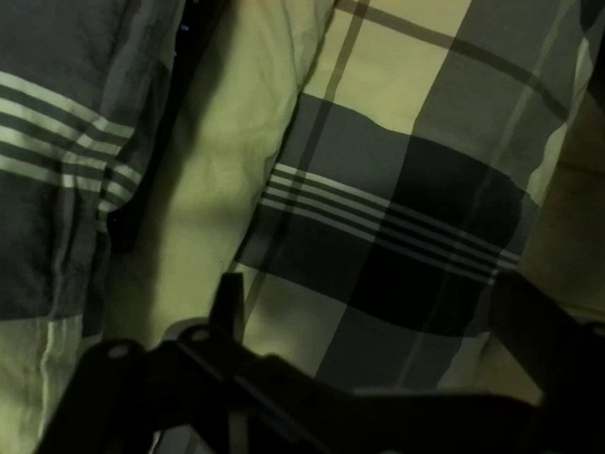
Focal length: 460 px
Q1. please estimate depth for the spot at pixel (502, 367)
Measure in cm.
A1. 105.3 centimeters

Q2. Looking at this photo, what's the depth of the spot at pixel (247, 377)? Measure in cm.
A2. 9.2 centimeters

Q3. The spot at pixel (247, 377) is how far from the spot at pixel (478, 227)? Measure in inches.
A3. 14.1 inches

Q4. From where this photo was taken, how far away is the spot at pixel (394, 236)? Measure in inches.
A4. 15.6 inches

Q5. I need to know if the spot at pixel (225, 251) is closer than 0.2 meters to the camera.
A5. no

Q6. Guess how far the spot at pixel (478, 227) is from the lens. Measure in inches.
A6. 16.2 inches

